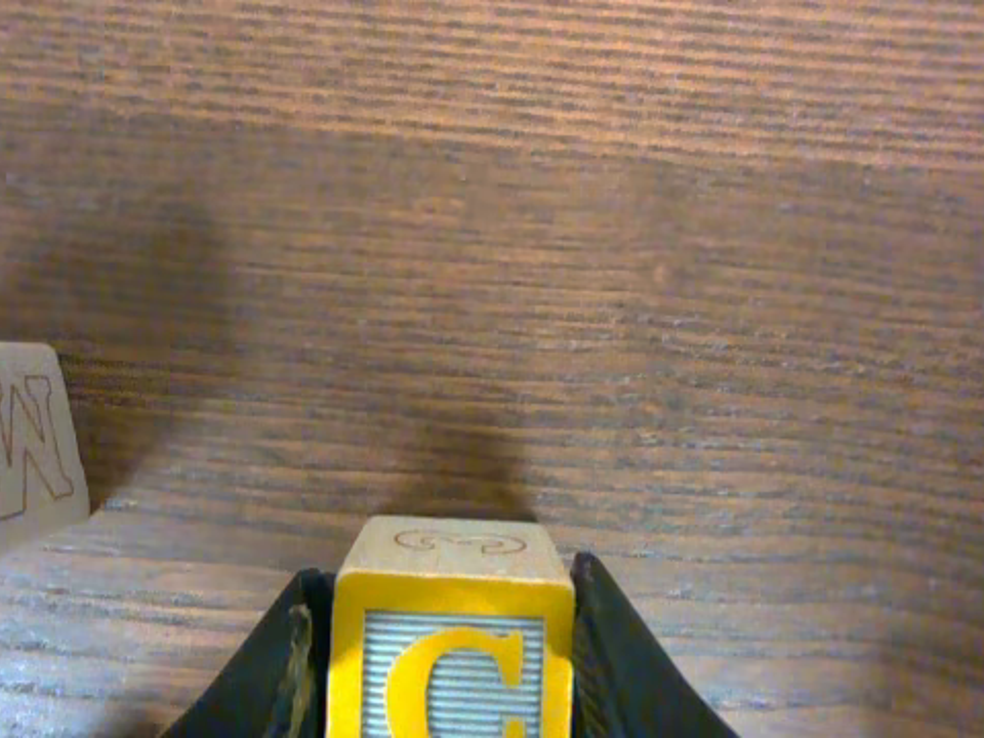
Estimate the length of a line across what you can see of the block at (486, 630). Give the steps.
Physical size ≈ 2.9 cm
Opposite edges: (332, 625), (570, 634)
Size in pixels = √((570 - 332)² + (634 - 625)²) = 238 px
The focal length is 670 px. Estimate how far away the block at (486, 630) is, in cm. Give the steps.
Distance = focal length × physical size / size in pixels = 670 × 2.9 / 238 = 8.2 cm
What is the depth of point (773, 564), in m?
0.11
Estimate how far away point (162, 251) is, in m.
0.12
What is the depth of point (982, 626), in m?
0.11
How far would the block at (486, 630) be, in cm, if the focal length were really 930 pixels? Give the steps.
Distance = focal length × physical size / size in pixels = 930 × 2.9 / 238 = 11.3 cm
